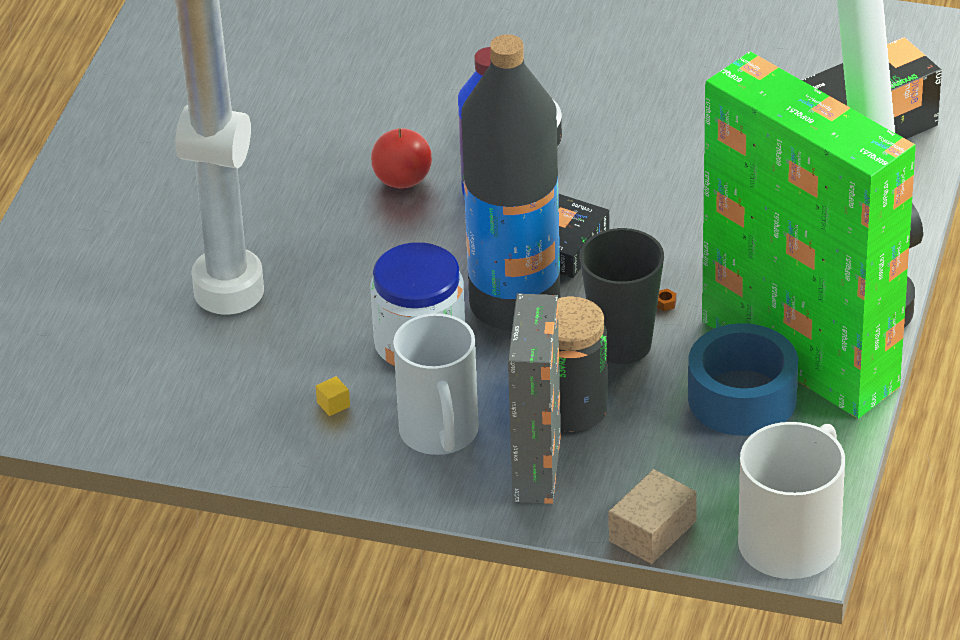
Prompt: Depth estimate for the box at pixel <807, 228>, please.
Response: ~3.32 metres.

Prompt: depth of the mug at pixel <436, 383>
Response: ~3.33 metres.

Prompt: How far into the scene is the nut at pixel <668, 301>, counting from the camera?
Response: ~3.52 metres.

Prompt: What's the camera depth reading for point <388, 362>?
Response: ~3.48 metres.

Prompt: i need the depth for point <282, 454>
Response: ~3.40 metres.

